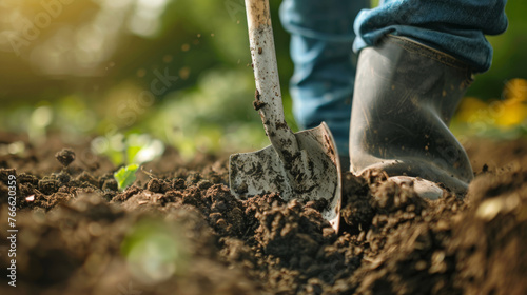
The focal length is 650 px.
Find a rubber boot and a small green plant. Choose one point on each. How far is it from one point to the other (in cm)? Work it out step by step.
Rubber boot: at (409, 117), depth ≈ 97.9 cm
Small green plant: at (128, 154), depth ≈ 122.1 cm
Offset across the image ≈ 47.6 cm
Depth offset = 122.1 - 97.9 = 24.2 cm
Distance = sqrt(offset across the image^2 + depth offset^2) = sqrt(47.6^2 + 24.2^2) = 53.4 cm
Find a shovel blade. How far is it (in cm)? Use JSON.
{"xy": [282, 183], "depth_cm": 96.2}
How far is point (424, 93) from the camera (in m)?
0.985
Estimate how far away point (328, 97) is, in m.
1.382
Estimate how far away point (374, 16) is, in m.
0.980
